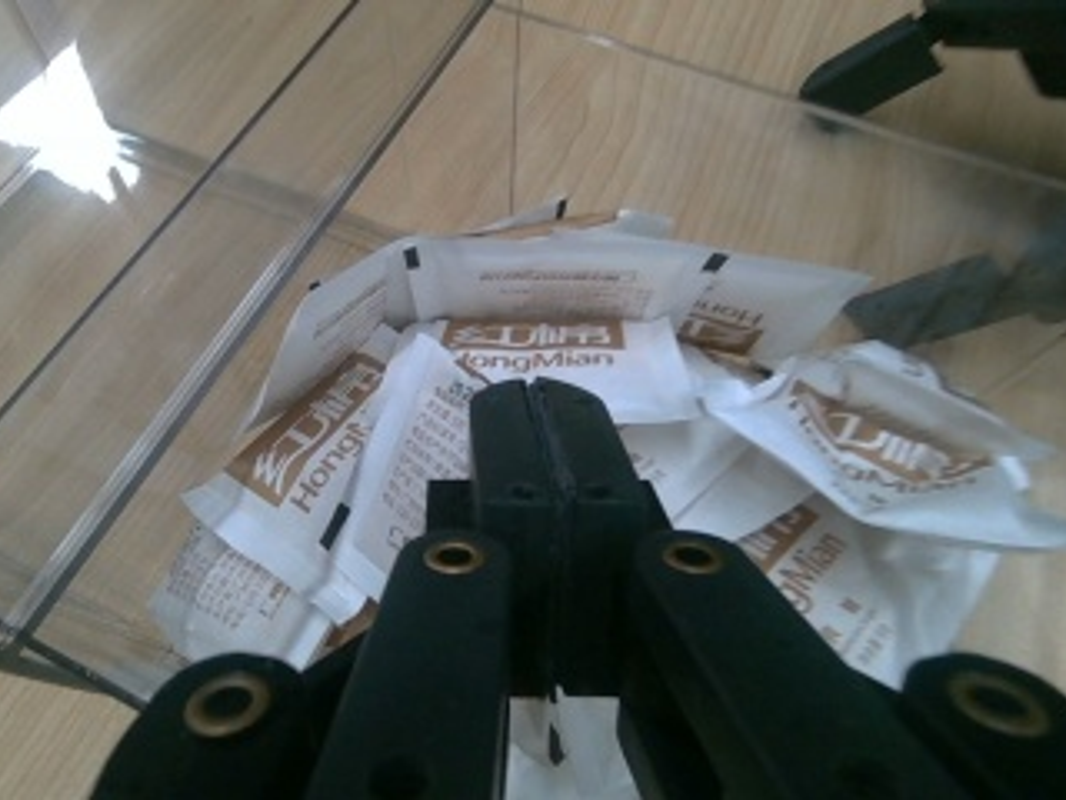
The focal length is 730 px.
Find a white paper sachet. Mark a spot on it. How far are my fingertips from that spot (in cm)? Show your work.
Where the fingertips would meet: at (518, 448), depth ≈ 11.4 cm
White paper sachet: at (914, 458), depth ≈ 14.0 cm
Forward = object depth - fingertip depth = 14.0 - 11.4 = 2.6 cm
Right of the fingertips ≈ 8.0 cm
Down from the fingertips ≈ 0.4 cm
Distance = √(forward² + right² + down²) = √(2.6² + 8.0² + 0.4²) = 8.4 cm
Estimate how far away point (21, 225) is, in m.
0.262
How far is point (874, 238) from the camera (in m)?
0.158
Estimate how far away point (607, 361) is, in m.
0.161
